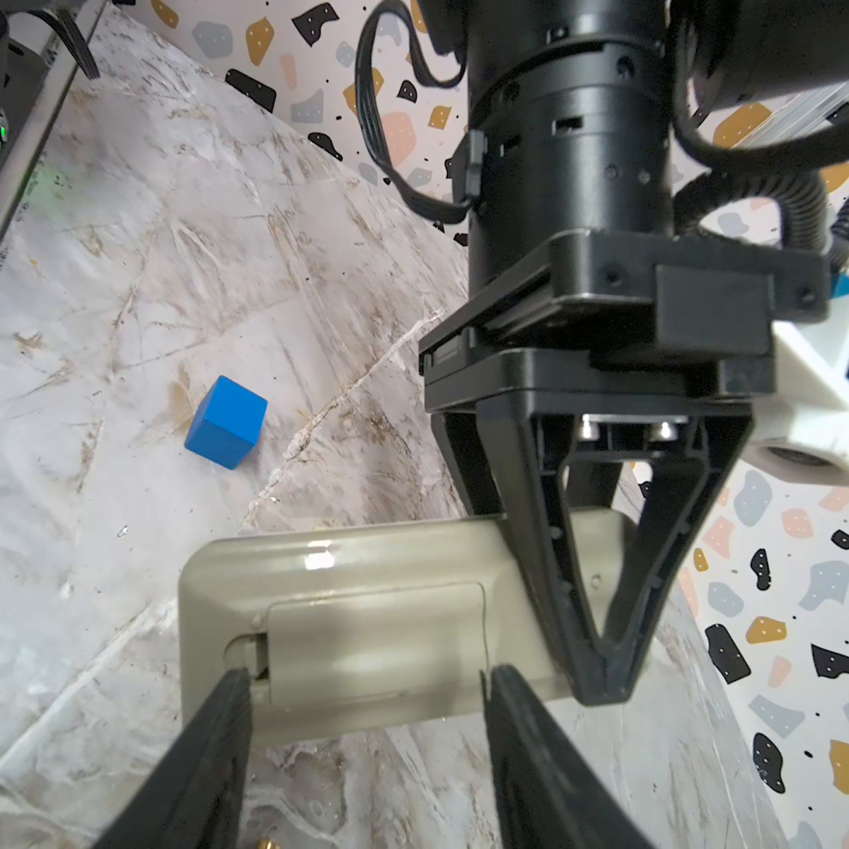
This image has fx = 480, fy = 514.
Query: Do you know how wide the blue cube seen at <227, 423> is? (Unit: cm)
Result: 3.3cm
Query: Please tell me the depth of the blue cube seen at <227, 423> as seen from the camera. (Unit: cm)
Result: 24.5cm
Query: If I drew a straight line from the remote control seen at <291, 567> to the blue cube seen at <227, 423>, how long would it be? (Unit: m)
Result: 0.139m
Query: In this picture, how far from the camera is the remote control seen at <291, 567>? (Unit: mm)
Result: 121mm
